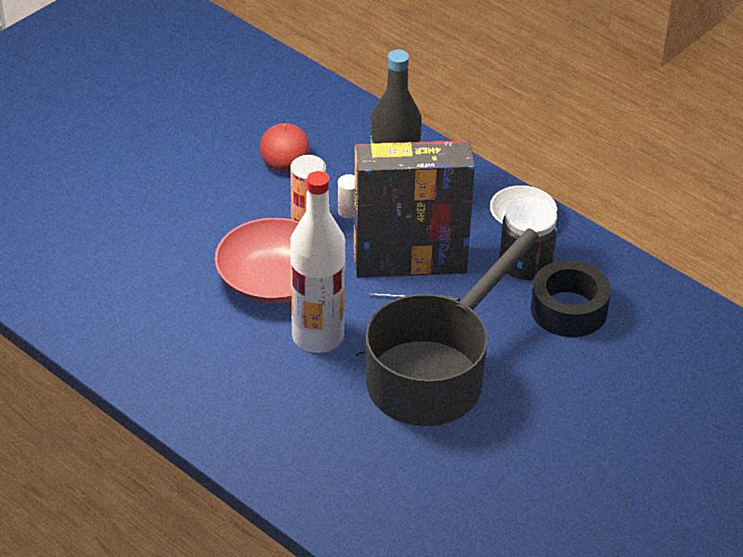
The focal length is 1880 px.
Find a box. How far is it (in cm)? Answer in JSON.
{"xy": [412, 208], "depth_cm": 275.6}
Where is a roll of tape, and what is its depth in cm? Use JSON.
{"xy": [573, 282], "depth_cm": 281.6}
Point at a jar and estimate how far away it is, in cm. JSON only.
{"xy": [535, 220], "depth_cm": 279.1}
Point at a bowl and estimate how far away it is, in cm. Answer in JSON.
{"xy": [258, 260], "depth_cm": 286.3}
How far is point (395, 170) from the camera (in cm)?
270.2
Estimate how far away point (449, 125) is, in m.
4.061
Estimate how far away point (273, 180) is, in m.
3.004
